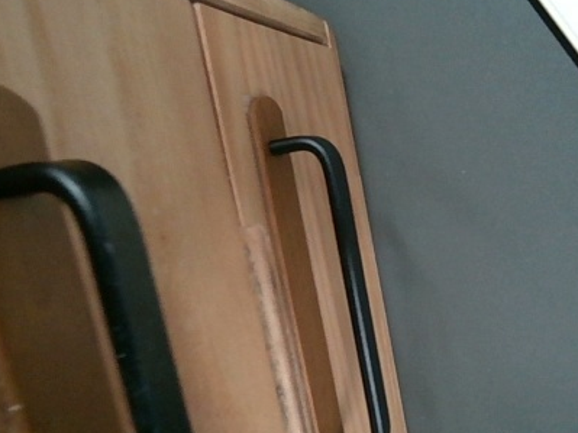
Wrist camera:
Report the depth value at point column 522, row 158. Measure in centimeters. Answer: 34.9 cm.
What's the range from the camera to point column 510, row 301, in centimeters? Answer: 36.7 cm.
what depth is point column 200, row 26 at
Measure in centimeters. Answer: 23.7 cm.
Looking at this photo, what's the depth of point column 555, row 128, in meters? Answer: 0.338 m.
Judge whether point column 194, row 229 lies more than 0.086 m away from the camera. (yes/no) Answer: Yes.
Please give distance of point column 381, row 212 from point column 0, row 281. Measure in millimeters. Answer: 295 mm.
